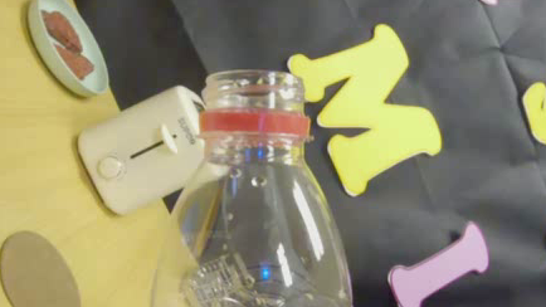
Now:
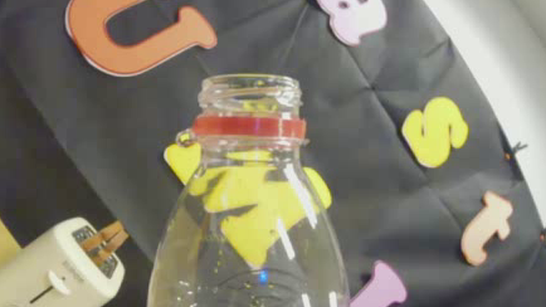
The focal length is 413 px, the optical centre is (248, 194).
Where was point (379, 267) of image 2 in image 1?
[470, 228]
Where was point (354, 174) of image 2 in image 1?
[467, 128]
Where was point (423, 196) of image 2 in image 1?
[528, 171]
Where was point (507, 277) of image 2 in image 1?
out of view
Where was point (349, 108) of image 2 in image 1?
[475, 63]
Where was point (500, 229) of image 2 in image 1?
out of view
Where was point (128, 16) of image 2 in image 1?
out of view
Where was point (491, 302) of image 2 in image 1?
out of view
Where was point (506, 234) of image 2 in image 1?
out of view
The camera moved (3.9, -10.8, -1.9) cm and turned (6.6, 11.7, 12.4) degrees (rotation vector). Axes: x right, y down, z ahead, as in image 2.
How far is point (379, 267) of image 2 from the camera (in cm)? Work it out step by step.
Same point in image 1: (470, 228)
Lens distortion: too large to triangulate
Depth by eye: about 102.4 cm
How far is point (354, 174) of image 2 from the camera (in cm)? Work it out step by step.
Same point in image 1: (467, 128)
Lens distortion: too large to triangulate
Depth by eye: about 101.5 cm
